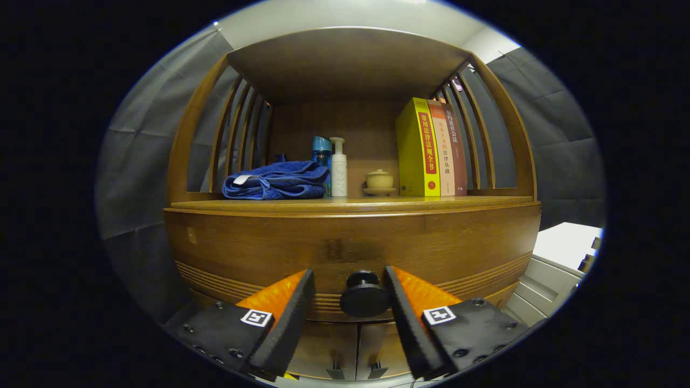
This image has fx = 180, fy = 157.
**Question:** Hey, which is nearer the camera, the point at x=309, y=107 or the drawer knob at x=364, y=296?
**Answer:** the drawer knob at x=364, y=296

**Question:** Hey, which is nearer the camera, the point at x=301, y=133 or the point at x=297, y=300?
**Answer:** the point at x=297, y=300

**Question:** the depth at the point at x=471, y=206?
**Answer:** 152mm

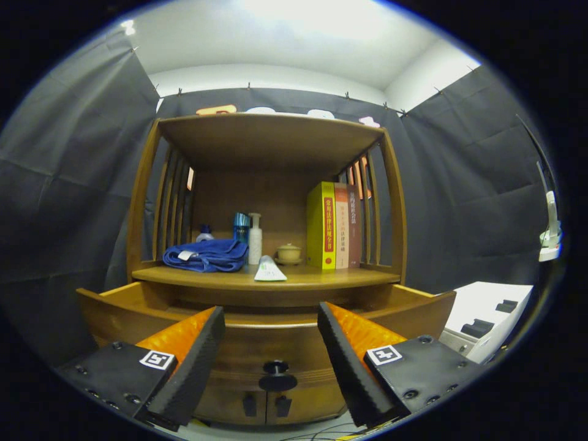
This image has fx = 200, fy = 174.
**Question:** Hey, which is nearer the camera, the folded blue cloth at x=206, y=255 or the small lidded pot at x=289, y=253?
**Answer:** the folded blue cloth

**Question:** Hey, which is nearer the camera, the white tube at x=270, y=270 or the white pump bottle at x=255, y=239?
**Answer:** the white tube

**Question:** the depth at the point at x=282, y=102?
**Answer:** 1140mm

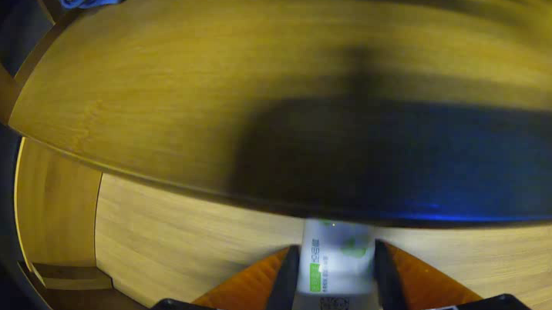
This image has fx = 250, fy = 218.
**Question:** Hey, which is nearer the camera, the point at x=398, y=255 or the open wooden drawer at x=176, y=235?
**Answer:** the point at x=398, y=255

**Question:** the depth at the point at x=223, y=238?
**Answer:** 164mm

